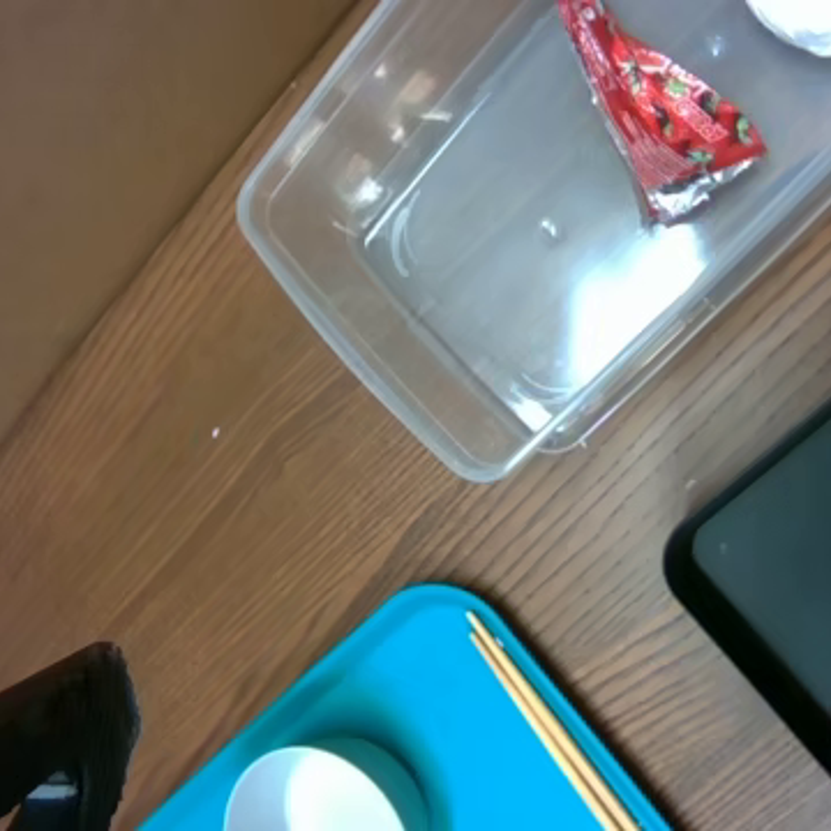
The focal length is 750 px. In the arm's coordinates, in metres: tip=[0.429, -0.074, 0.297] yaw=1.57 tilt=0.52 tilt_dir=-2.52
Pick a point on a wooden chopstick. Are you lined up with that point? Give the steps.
Wooden chopstick: at (573, 762)
Where the gripper would land: (679, 470)
Gap right in the image ≈ -0.054 m
Gap up in the image ≈ -0.160 m
Image right, in the arm's axes = (cos(yaw), sin(yaw)) = (cos(1.57), sin(1.57)) = (0.001, 1.000)
Image up, in the arm's axes = (-sin(yaw), cos(yaw)) = (-1.000, 0.001)
Move = gap right × image right + gap up × image up = -0.054 × (0.001, 1.000) + (-0.160) × (-1.000, 0.001) = (0.160, -0.054) m
Goal = tip + move = (0.429, -0.074) + (0.160, -0.054) = (0.589, -0.128) m
Distance to move = √(0.160² + (-0.054)²) = 0.169 m
Lined up (within 0.02 m)? 0.169 ≥ 0.02, so no
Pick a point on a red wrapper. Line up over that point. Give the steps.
Red wrapper: at (686, 137)
Where the gripper would land: (679, 470)
Gap right in the image ≈ 0.004 m
Gap up in the image ≈ 0.167 m
Image right, in the arm's axes = (cos(yaw), sin(yaw)) = (cos(1.57), sin(1.57)) = (0.001, 1.000)
Image up, in the arm's axes = (-sin(yaw), cos(yaw)) = (-1.000, 0.001)
Move = gap right × image right + gap up × image up = 0.004 × (0.001, 1.000) + 0.167 × (-1.000, 0.001) = (-0.167, 0.004) m
Goal = tip + move = (0.429, -0.074) + (-0.167, 0.004) = (0.262, -0.070) m
Distance to move = √((-0.167)² + 0.004²) = 0.167 m
Already lined up (within 0.02 m)? 0.167 ≥ 0.02, so no
